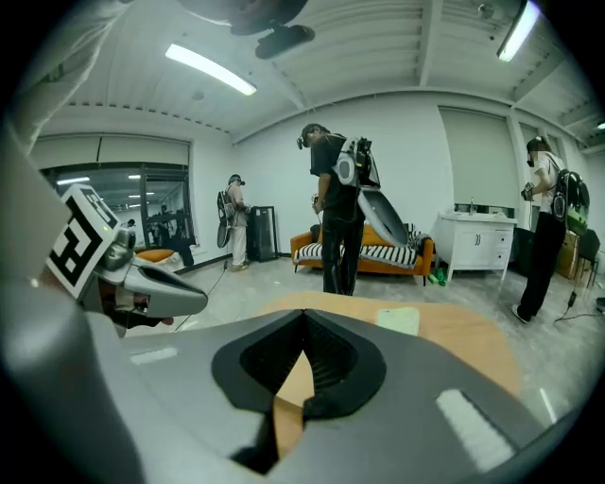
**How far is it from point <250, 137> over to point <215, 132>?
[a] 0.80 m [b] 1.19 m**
[a]

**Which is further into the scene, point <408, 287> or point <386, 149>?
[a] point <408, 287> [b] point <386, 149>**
[b]

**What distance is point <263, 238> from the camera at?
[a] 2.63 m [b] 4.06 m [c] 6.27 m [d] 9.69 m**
[a]

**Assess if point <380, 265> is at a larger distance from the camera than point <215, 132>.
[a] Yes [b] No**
[b]

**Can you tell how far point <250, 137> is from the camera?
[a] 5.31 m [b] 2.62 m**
[b]

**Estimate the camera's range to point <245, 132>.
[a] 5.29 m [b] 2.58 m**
[b]

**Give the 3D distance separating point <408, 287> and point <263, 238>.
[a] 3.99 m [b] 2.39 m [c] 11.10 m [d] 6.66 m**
[b]

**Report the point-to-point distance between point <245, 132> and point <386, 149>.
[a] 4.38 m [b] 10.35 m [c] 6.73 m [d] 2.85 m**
[d]

